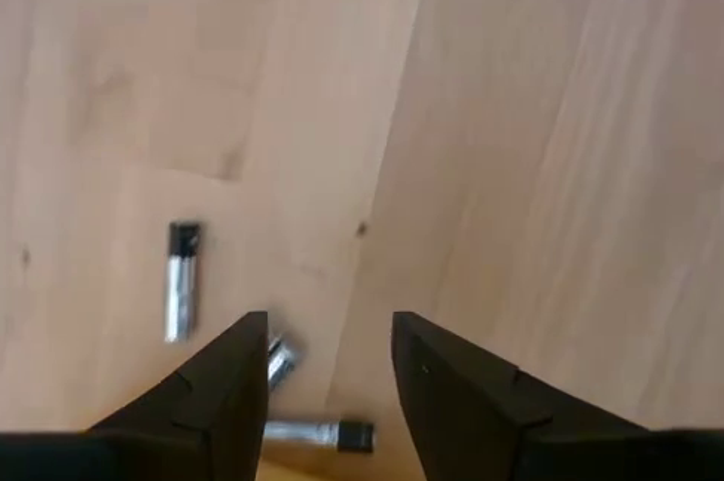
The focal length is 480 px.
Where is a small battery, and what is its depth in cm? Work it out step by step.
Pixel: (183, 230)
Edges: (177, 341), (185, 221)
Size in pixels = sqrt((185 - 177)^2 + (341 - 221)^2) = 120 px
True size ≈ 4.6 cm
Depth = focal length * true size / size in pixels = 480 * 4.6 / 120 = 18.4 cm
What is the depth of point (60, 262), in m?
0.197
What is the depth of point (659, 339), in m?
0.146
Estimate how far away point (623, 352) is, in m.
0.149
